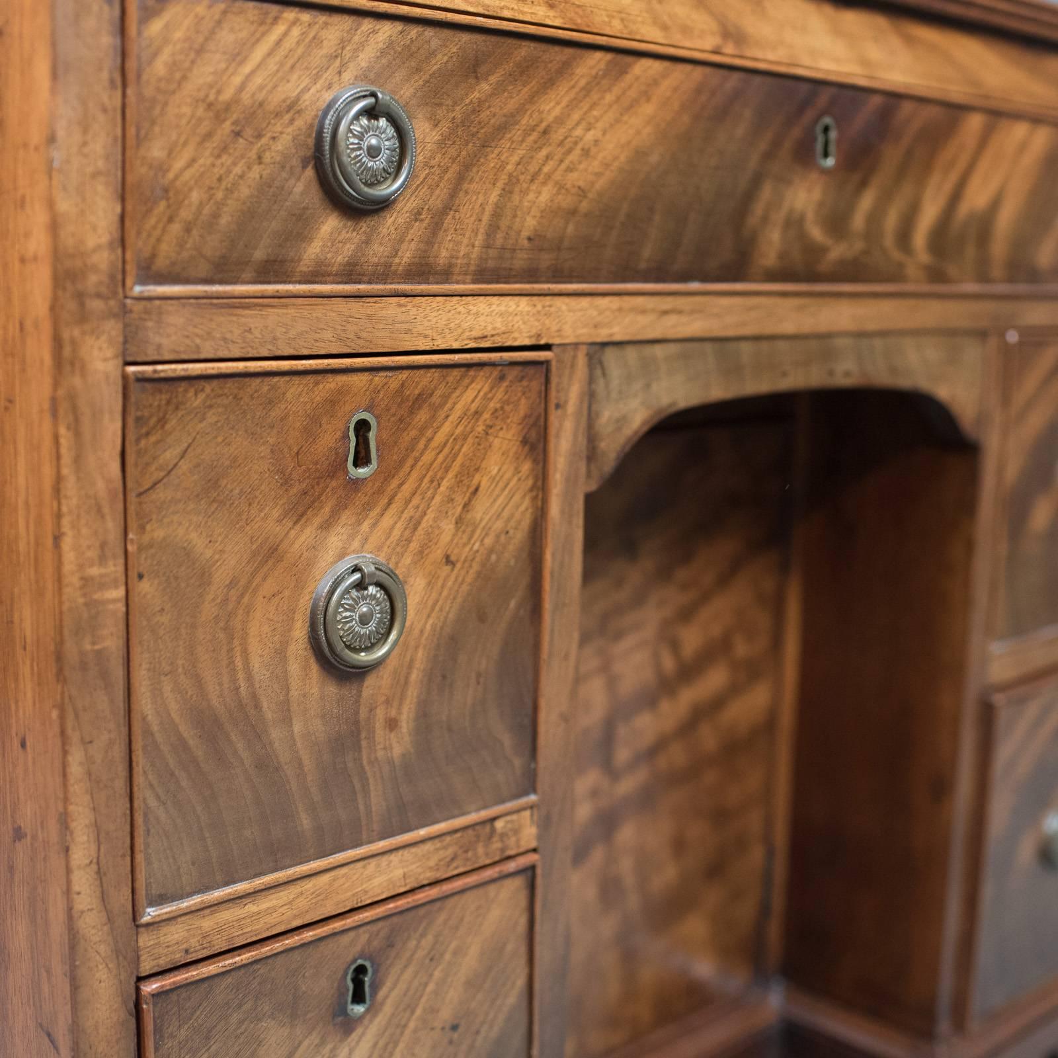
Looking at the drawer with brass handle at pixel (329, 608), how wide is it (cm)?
About 21.5 centimetres across.
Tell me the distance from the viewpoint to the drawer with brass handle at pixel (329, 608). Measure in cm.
Somewhere near 79.6 centimetres.
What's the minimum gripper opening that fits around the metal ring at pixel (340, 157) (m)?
About 0.046 metres.
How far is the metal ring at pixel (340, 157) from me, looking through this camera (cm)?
Its depth is about 76.6 centimetres.
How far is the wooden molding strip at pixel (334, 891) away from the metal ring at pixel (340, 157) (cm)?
Around 28.6 centimetres, point to point.
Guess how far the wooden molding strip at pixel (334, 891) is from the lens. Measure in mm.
The depth is 822 millimetres.
